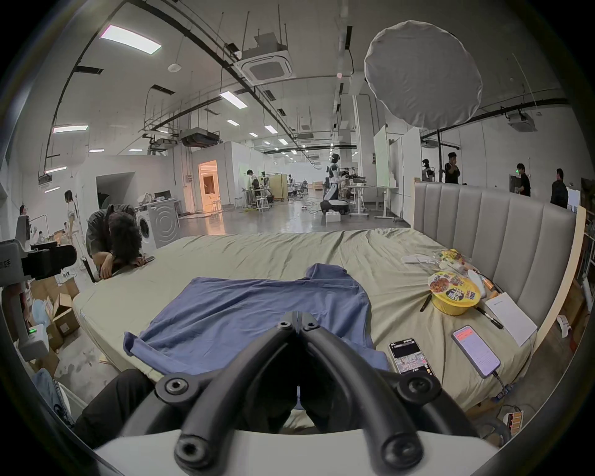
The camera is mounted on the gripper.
3D dist pixel [385, 124] to pixel [236, 122] (feet) = 20
pixel [334, 243] ↔ pixel [400, 188] distance (feet) = 11
farther item, pixel [264, 222] vs pixel [341, 310] = pixel [264, 222]
pixel [400, 188] range from camera (feet) = 11
pixel [236, 122] distance from viewpoint (feet) = 21
